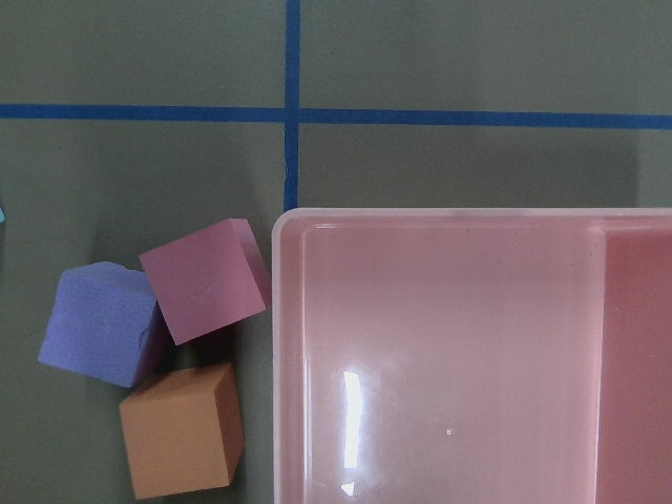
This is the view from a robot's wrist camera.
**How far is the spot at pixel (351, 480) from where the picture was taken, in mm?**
roughly 355 mm

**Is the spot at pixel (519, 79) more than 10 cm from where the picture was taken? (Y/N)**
Y

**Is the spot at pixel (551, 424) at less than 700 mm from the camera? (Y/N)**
Y

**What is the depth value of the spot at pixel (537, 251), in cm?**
roughly 34.7 cm

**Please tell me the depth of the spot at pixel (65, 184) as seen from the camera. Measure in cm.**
roughly 33.9 cm

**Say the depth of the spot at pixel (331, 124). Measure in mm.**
roughly 340 mm

